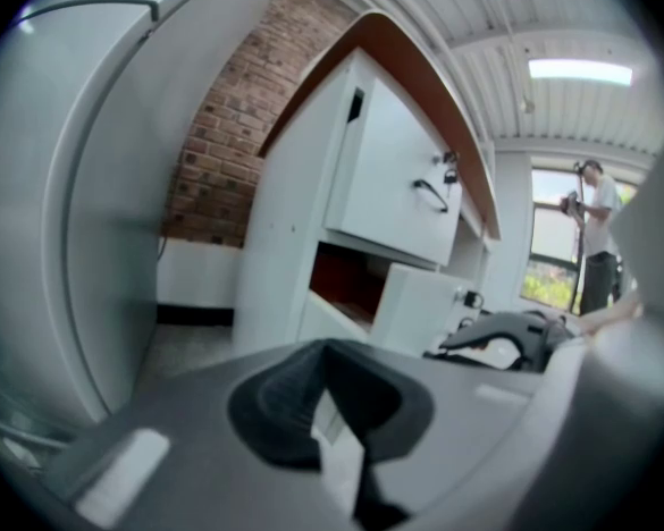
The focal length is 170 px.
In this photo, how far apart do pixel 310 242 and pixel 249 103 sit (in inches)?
31.98

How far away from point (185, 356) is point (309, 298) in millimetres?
578

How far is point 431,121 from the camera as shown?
227 millimetres

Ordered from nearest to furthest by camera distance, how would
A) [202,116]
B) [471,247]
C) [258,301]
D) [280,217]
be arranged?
[280,217], [258,301], [202,116], [471,247]

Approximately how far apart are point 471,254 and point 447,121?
24.69 inches

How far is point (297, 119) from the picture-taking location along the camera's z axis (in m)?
0.248

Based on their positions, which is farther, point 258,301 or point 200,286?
point 200,286

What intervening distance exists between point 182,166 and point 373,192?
71.9 centimetres

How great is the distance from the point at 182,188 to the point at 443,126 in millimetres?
791

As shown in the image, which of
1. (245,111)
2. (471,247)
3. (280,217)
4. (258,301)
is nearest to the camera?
(280,217)

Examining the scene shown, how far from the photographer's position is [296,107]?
0.866 feet

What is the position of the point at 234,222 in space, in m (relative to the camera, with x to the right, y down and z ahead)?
(-0.391, -0.169, 0.616)

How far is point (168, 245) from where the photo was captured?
1.534ft

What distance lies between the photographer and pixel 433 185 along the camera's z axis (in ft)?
0.697

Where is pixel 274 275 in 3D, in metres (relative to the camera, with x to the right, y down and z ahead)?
(-0.075, 0.013, 0.217)

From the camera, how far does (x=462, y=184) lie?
384 millimetres

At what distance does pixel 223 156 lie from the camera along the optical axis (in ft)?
1.705

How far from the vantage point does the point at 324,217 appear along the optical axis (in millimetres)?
153

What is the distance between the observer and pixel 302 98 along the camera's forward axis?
0.777ft

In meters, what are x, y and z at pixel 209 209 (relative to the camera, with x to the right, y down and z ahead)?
(-0.467, -0.212, 0.546)

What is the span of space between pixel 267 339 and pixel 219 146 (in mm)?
717

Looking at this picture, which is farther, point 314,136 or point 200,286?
point 200,286

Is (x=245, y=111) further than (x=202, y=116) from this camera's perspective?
Yes
